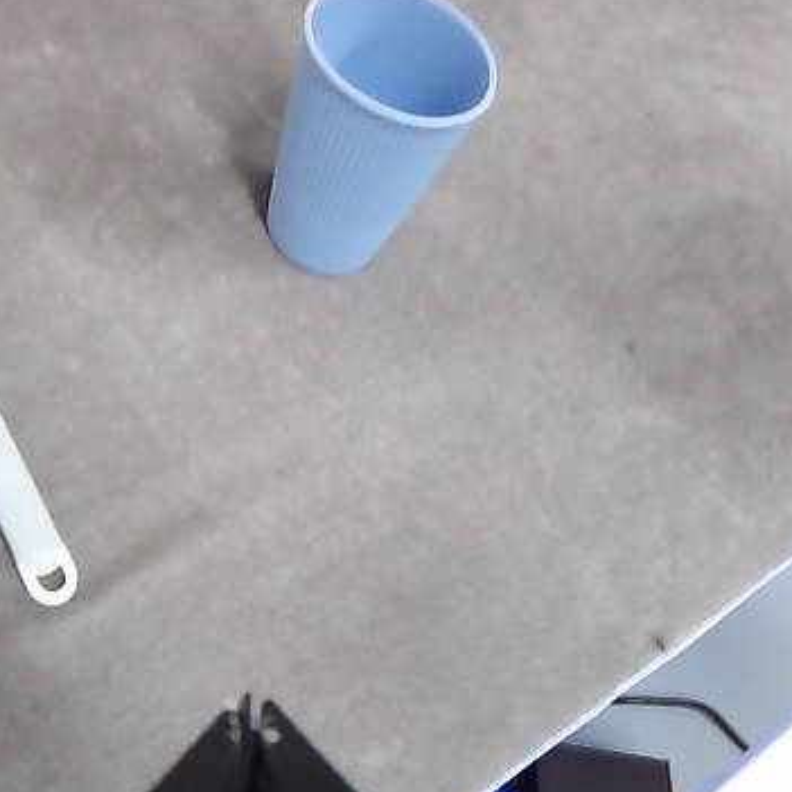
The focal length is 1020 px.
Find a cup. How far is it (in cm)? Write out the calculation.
Location: (393, 82)
Edge pixels: (285, 113), (455, 147)
Size in the image = √((455 - 285)² + (147 - 113)²) = 173 px
Actual size ≈ 7.2 cm
Depth = focal length · actual size / size in the image = 1020 · 7.2 / 173 = 42.5 cm
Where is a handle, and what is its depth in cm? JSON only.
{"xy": [41, 556], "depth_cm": 38.3}
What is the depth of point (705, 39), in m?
0.67
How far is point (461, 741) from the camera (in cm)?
40.4
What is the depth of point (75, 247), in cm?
46.8
